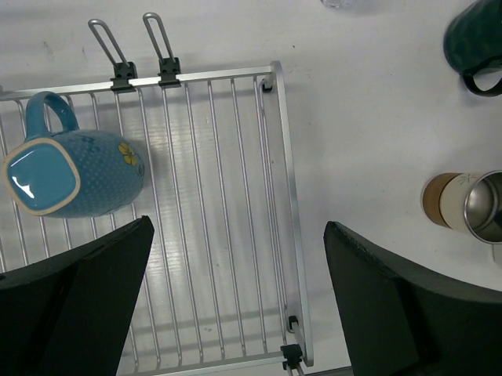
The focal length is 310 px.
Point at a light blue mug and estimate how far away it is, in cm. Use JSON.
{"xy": [86, 176], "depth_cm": 21.9}
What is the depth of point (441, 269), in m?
0.40
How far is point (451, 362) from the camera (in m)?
0.06
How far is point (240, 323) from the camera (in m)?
0.38
